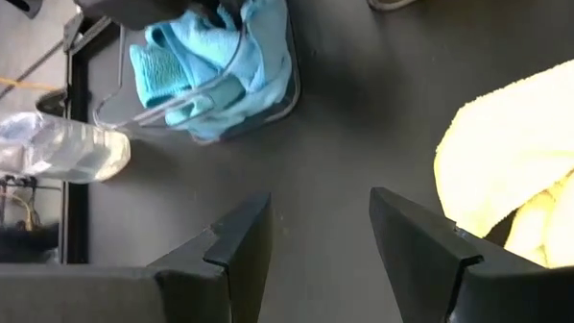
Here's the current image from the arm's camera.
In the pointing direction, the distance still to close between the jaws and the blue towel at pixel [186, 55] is 17.4 cm.
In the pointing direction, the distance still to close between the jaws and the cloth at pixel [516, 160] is 7.6 cm.
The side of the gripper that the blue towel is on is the left.
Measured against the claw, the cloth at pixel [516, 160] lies right.
